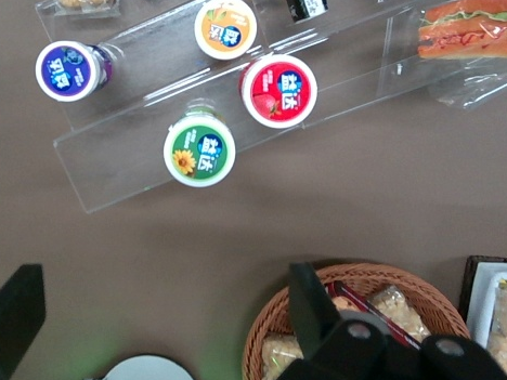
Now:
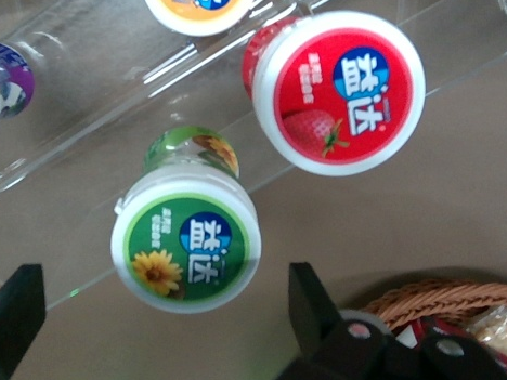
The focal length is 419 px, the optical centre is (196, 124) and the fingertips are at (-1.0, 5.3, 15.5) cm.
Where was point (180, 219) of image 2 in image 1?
[199, 136]
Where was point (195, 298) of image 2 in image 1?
[199, 178]
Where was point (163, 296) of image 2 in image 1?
[184, 174]
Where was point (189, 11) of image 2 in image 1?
[216, 45]
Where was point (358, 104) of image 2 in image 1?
[286, 95]
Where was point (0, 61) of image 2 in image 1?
[101, 55]
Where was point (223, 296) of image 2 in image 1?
[213, 179]
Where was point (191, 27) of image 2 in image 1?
[216, 54]
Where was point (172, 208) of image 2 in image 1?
[197, 130]
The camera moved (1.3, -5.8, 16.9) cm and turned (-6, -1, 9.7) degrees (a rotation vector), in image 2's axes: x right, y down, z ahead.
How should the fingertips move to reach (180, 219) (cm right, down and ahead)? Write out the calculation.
Match in image 1: (199, 136)
Lens distortion: small
With the camera's turn undone = (199, 136) rotated by (6, 1, -9.7) degrees = (205, 91)
Disparity in y = 91 - 219 = -128 px
Pixels from centre = 91 - 124 = -33 px
Depth = (focal length · move down - pixels from centre · move ahead) / disparity = (419 · (-5.8) - (-33) · 16.9) / (-128) = (-2430.2 - (-557.7)) / (-128) = -1872.5 / (-128) = 14.6 cm
Right of the camera = (x - centre x) · depth / focal length = (180 - 196) · 14.6 / 419 = -0.6 cm
Down from the camera = (y - centre y) · depth / focal length = (219 - 124) · 14.6 / 419 = 3.3 cm
From the fingertips = (right, down, depth) - fingertips = (-0.6, 3.3, 14.6) - (-1.0, 5.3, 15.5) = (0.4, -2.0, -0.9) cm
Between the fingers? no
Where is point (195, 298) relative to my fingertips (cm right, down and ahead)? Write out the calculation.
Match in image 1: (199, 178)
Lens distortion: small
With the camera's turn undone = (199, 178) rotated by (6, 1, -9.7) degrees = (212, 132)
Disparity in y = 132 - 298 = -166 px
Pixels from centre = 132 - 124 = 8 px
Depth = (focal length · move down - pixels from centre · move ahead) / disparity = (419 · (-5.8) - 8 · 16.9) / (-166) = (-2430.2 - 135.2) / (-166) = -2565.4 / (-166) = 15.5 cm
Right of the camera = (x - centre x) · depth / focal length = (195 - 196) · 15.5 / 419 = 0.0 cm
Down from the camera = (y - centre y) · depth / focal length = (298 - 124) · 15.5 / 419 = 6.4 cm
From the fingertips = (right, down, depth) - fingertips = (0.0, 6.4, 15.5) - (-1.0, 5.3, 15.5) = (1.0, 1.1, 0.0) cm
Between the fingers? maybe
